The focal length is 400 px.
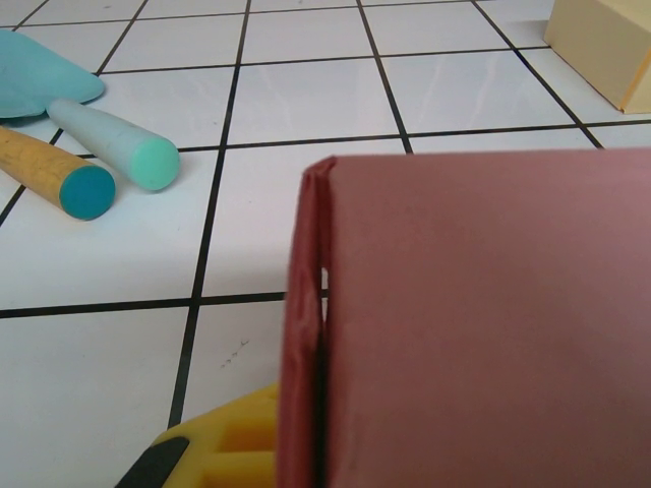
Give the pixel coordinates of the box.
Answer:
(478, 325)

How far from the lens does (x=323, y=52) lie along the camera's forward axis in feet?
0.965

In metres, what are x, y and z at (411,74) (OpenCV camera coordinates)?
(0.059, -0.115, 0.268)

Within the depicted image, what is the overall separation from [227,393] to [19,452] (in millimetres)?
63

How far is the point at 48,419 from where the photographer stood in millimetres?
126

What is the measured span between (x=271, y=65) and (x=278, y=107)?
5.7 centimetres

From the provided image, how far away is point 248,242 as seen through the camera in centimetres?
17.3

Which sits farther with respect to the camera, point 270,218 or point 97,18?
point 97,18

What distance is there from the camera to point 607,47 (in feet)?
0.768

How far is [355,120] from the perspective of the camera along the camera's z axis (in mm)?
233

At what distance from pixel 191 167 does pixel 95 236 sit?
0.192ft

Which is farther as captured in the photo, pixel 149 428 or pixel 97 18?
pixel 97 18

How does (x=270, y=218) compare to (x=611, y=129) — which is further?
(x=611, y=129)

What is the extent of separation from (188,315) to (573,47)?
0.290 metres

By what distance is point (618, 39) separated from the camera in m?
0.226

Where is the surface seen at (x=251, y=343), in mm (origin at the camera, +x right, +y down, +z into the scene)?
(-25, 34, 142)

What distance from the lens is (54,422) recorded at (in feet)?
0.413

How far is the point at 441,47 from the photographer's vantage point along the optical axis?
11.58 inches
